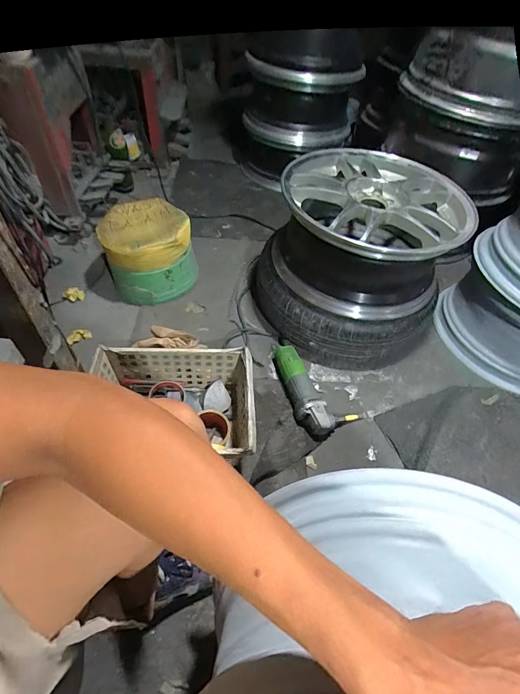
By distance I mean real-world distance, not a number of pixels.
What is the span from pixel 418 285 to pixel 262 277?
0.40m

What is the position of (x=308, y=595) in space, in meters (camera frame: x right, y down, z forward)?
(0.025, 0.129, 0.177)

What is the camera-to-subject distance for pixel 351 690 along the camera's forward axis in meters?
0.17

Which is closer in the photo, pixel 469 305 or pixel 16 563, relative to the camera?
pixel 16 563

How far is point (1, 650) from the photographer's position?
282 millimetres

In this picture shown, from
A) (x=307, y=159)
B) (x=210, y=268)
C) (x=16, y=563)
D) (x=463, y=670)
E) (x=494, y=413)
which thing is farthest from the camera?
(x=210, y=268)

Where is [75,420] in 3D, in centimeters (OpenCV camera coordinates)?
(-10.8, 4.3, 20.0)

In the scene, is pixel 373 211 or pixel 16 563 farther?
pixel 373 211

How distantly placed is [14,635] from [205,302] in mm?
856

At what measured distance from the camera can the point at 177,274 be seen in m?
1.00

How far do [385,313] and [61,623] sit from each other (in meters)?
0.81

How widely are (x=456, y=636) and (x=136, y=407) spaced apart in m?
0.23

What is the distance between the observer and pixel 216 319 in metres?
1.00

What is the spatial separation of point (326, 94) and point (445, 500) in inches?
57.48

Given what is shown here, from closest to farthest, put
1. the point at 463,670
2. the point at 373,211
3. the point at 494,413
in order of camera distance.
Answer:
the point at 463,670
the point at 373,211
the point at 494,413

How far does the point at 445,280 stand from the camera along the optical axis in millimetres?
1199

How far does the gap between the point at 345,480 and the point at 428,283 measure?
25.54 inches

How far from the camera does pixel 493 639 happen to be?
18.9 cm

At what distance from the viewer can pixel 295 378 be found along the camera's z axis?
0.83 m

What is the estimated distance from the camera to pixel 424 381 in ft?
3.04

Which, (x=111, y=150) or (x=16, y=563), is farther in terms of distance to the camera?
(x=111, y=150)

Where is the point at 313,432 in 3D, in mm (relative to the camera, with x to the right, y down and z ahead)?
(121, 193, 775)

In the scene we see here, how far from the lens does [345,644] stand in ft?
0.55
